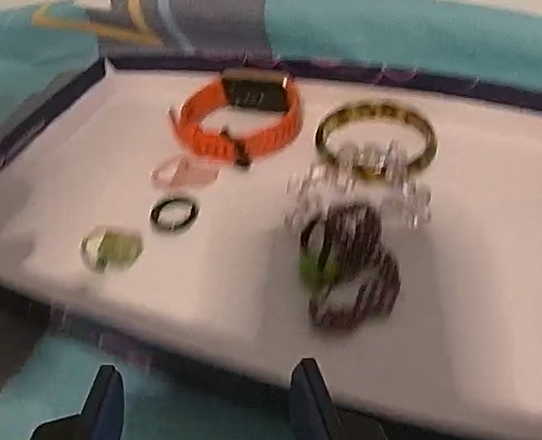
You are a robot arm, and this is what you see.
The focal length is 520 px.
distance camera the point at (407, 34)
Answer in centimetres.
I'd estimate 31.0 centimetres.
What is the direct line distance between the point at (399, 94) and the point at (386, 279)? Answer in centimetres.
roughly 12.1 centimetres
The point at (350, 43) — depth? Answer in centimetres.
Its depth is about 32.9 centimetres.
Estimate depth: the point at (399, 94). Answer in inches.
Depth: 10.5 inches.
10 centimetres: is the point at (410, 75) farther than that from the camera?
Yes
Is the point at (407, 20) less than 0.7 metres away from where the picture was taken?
Yes
